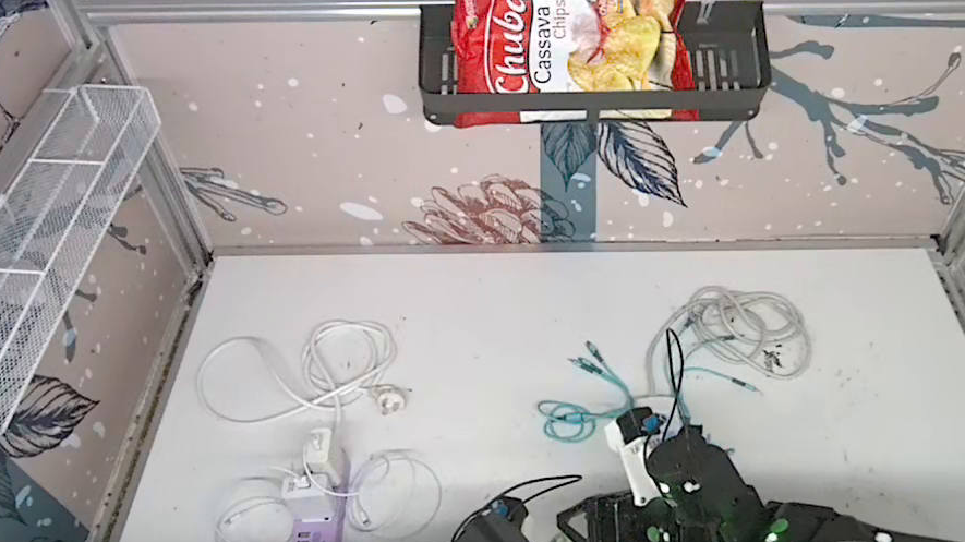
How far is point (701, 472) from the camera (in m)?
0.644
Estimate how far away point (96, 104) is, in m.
0.948
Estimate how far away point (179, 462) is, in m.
0.999
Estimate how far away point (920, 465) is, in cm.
99.9
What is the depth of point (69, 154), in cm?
90.3
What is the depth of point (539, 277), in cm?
125.8
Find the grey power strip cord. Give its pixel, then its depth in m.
(763, 332), 1.132 m
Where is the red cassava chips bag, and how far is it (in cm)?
(517, 27), 90.8 cm
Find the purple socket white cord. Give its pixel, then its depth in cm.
(348, 362), 110.3 cm
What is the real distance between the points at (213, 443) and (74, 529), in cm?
18.2
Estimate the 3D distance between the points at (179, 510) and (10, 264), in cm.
34.6
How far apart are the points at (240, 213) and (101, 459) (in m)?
0.419
